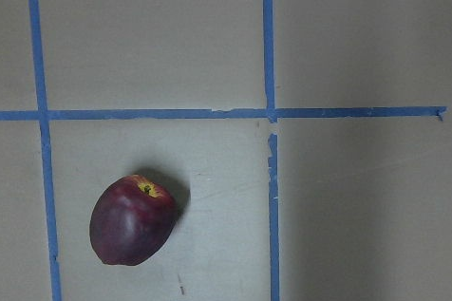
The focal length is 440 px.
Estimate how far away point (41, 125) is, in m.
0.46
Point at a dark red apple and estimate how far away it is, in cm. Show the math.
Position in the image: (135, 214)
Edges: (97, 254), (163, 188)
Size in pixels = √((163 − 97)² + (254 − 188)²) = 93 px
Actual size ≈ 8.7 cm
Distance = focal length × actual size / size in pixels = 440 × 8.7 / 93 = 41.2 cm
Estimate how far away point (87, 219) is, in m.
0.47
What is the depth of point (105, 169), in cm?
46.9
